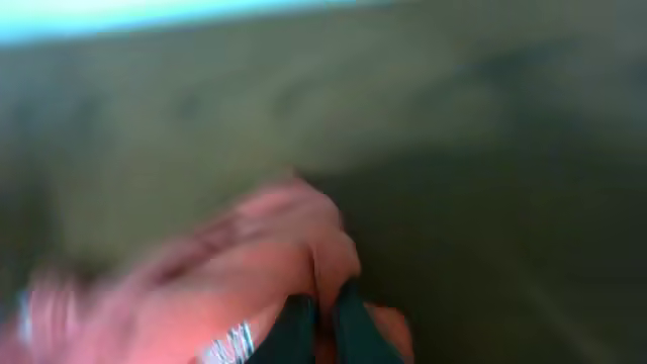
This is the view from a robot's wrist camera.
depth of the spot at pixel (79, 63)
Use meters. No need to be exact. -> 0.33 m
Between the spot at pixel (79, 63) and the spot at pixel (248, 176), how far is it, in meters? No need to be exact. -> 0.24 m
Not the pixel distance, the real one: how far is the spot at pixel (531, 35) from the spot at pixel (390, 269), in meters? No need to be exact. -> 0.18 m
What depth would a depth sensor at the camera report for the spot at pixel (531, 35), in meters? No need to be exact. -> 0.22 m
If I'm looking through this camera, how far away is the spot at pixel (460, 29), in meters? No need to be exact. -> 0.23 m
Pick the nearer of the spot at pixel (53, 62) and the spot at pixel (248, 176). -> the spot at pixel (248, 176)
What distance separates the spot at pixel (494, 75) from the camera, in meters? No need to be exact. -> 0.22 m
